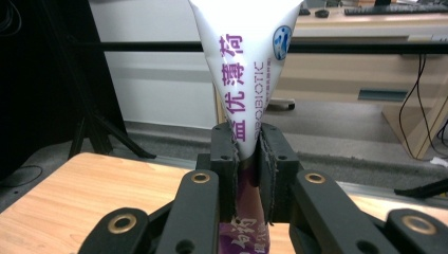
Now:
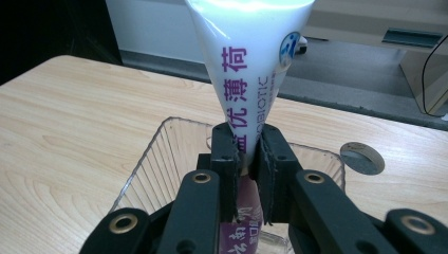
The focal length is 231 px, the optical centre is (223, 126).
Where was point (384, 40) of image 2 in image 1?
[359, 98]
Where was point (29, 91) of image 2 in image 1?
[56, 191]
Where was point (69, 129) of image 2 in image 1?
[91, 226]
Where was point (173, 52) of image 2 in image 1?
[173, 120]
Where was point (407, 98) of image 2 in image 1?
[394, 145]
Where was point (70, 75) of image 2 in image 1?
[89, 172]
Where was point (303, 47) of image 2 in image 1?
[292, 104]
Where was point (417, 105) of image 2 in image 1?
[405, 150]
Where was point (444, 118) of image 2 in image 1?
[433, 161]
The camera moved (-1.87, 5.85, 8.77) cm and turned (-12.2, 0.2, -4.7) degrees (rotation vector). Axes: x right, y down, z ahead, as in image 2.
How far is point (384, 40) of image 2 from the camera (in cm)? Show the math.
Same point in image 1: (359, 98)
Lens distortion: small
Corrected for the turn = (359, 98) rotated by (12.2, -0.2, 4.7) degrees = (368, 58)
Disparity in y = 58 − 40 = 18 px
Pixels from centre = 58 − 126 = -68 px
Depth = (focal length × move down − pixels from centre × move ahead) / disparity = (231 × 5.85 − (-68) × 8.77) / 18 = (1351.35 − (-596.36)) / 18 = 1947.71 / 18 = 108.2 cm
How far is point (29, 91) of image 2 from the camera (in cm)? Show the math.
Same point in image 1: (56, 191)
Lens distortion: small
Corrected for the turn = (56, 191) rotated by (12.2, -0.2, 4.7) degrees = (57, 127)
Disparity in y = 127 − 91 = 36 px
Pixels from centre = 127 − 126 = 1 px
Depth = (focal length × move down − pixels from centre × move ahead) / disparity = (231 × 5.85 − 1 × 8.77) / 36 = (1351.35 − 8.77) / 36 = 1342.58 / 36 = 37.3 cm
